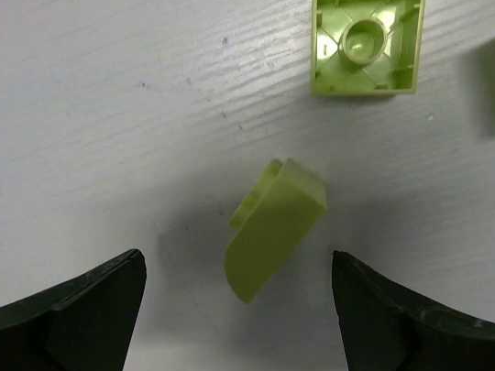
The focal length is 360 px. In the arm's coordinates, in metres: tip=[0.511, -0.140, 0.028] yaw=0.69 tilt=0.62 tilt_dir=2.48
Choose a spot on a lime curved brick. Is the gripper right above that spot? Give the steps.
Lime curved brick: pixel (273, 232)
Spot straight below the gripper: (236, 259)
Error right in the image ≈ 0.017 m
Error up in the image ≈ 0.019 m
Image right, in the arm's axes = (cos(yaw), sin(yaw)) = (cos(0.69), sin(0.69)) = (0.771, 0.637)
Image up, in the arm's axes = (-sin(yaw), cos(yaw)) = (-0.637, 0.771)
Move = error right × image right + error up × image up = 0.017 × (0.771, 0.637) + 0.019 × (-0.637, 0.771) = (0.001, 0.025) m
Goal = tip + move = (0.511, -0.140) + (0.001, 0.025) = (0.512, -0.115) m
Distance to move = √(0.001² + 0.025²) = 0.025 m
Lined up (within 0.02 m)? 0.025 ≥ 0.02, so no
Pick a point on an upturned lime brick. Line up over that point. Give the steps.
Upturned lime brick: pixel (366, 43)
Spot straight below the gripper: (236, 259)
Error right in the image ≈ 0.045 m
Error up in the image ≈ 0.080 m
Image right, in the arm's axes = (cos(yaw), sin(yaw)) = (cos(0.69), sin(0.69)) = (0.771, 0.637)
Image up, in the arm's axes = (-sin(yaw), cos(yaw)) = (-0.637, 0.771)
Move = error right × image right + error up × image up = 0.045 × (0.771, 0.637) + 0.080 × (-0.637, 0.771) = (-0.016, 0.090) m
Goal = tip + move = (0.511, -0.140) + (-0.016, 0.090) = (0.495, -0.050) m
Distance to move = √((-0.016)² + 0.090²) = 0.091 m
Lined up before moving (within 0.02 m)? 0.091 ≥ 0.02, so no
